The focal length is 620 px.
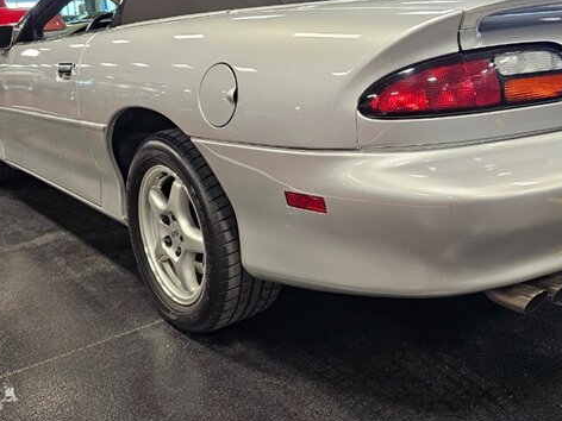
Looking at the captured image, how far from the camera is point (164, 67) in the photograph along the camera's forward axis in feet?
6.04

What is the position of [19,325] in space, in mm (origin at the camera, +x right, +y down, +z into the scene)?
(-872, 380, 2210)

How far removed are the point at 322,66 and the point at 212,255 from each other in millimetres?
660

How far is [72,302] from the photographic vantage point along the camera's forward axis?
236 centimetres

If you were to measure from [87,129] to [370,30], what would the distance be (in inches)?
52.6

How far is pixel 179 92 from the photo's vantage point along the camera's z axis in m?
1.77

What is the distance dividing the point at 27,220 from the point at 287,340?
1.96m

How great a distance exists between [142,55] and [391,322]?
3.86 ft

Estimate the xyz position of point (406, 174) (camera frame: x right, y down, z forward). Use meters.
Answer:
(0.27, -0.08, 1.30)

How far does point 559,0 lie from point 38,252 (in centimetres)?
241

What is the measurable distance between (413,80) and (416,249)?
37 cm

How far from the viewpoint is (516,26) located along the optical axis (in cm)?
134

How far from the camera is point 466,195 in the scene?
1254 millimetres

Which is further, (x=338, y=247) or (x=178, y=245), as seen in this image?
(x=178, y=245)

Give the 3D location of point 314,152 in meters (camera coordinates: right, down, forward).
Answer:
(0.08, -0.13, 1.41)

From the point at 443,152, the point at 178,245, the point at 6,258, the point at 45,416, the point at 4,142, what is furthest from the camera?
the point at 4,142

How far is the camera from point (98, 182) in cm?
243

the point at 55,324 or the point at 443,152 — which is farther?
the point at 55,324

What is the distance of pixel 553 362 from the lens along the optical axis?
5.73 ft

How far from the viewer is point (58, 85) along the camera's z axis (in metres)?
2.48

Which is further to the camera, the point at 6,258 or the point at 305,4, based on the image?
the point at 6,258

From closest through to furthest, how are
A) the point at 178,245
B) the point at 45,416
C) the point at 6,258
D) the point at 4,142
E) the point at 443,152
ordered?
the point at 443,152, the point at 45,416, the point at 178,245, the point at 6,258, the point at 4,142

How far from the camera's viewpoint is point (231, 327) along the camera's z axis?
206 cm
